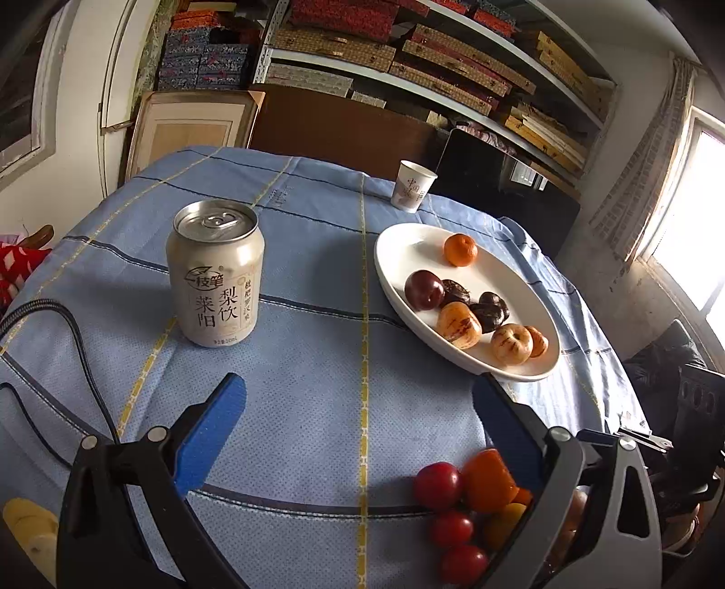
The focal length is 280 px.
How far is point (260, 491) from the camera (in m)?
0.124
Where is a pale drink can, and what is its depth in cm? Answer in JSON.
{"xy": [215, 277], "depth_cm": 13.9}
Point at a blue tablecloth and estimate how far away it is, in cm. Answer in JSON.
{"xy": [317, 345], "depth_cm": 21.8}
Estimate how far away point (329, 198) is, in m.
0.437
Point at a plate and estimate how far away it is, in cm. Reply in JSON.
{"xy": [399, 254], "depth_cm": 33.1}
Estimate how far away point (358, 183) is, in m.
0.534
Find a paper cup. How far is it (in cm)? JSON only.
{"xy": [413, 186], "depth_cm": 46.2}
